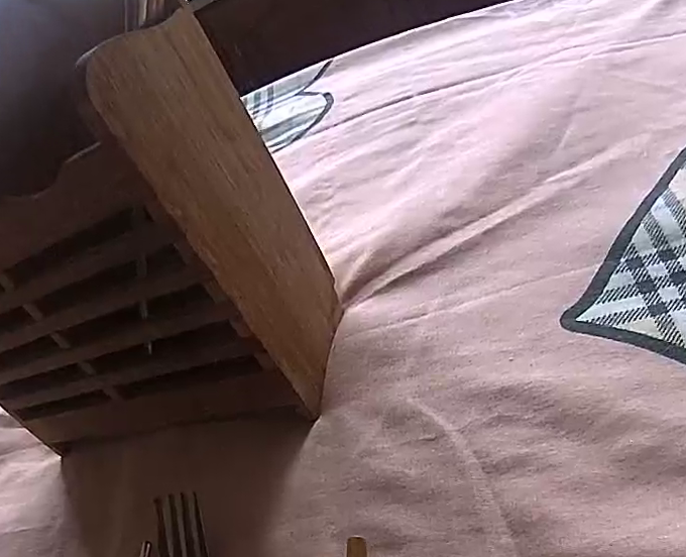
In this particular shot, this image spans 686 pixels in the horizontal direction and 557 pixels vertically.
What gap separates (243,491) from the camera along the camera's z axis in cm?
19.5

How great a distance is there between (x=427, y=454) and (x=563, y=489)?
4.4 cm

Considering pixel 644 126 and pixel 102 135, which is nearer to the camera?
pixel 102 135

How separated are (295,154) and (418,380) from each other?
0.718 feet

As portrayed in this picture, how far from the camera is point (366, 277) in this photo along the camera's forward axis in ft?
0.837

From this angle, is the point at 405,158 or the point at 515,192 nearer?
the point at 515,192

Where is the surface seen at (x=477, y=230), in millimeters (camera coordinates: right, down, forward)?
(54, -21, 250)

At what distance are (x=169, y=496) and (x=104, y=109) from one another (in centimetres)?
13.5

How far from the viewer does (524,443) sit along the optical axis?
16.6 centimetres

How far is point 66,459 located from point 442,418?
0.573 ft

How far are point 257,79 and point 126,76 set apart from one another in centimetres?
121.2

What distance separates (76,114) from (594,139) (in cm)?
21.6

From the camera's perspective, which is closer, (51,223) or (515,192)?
(51,223)

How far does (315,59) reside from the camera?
4.155ft

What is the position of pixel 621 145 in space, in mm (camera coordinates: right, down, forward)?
(122, -65, 256)

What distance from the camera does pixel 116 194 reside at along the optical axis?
15.9 centimetres

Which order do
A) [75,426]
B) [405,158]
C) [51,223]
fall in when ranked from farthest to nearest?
[405,158] → [75,426] → [51,223]

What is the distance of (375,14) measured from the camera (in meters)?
1.198

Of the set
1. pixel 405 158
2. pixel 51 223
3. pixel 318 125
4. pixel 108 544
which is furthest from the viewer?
pixel 318 125

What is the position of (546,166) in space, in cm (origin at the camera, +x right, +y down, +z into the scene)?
(8.9, -5.2, 26.4)

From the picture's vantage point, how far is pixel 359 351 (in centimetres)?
22.5

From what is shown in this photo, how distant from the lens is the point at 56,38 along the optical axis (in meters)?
0.194

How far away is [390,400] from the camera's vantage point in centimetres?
20.1
